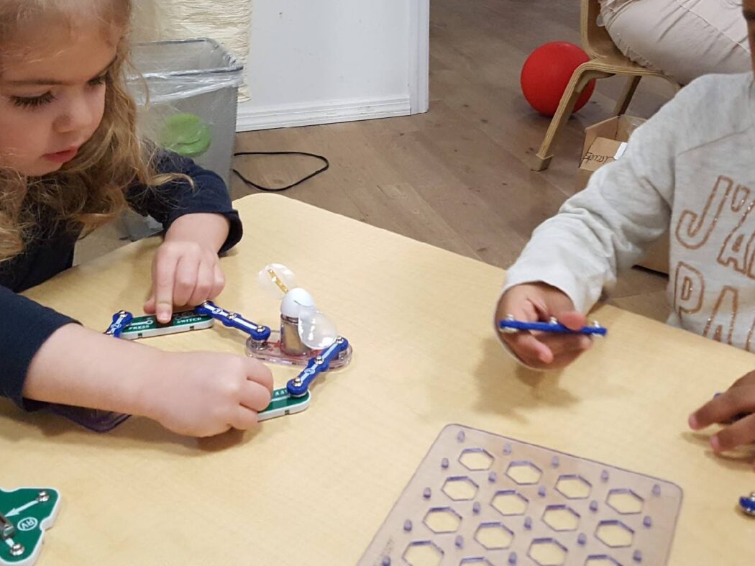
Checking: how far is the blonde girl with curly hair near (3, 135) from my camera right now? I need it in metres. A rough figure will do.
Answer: 0.9 metres.
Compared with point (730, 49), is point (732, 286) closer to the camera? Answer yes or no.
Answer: Yes.
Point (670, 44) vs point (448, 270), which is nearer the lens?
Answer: Point (448, 270).
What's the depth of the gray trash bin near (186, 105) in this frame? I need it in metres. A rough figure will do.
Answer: 1.7 metres.
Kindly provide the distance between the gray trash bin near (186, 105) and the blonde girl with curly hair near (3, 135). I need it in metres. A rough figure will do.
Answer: 0.8 metres.
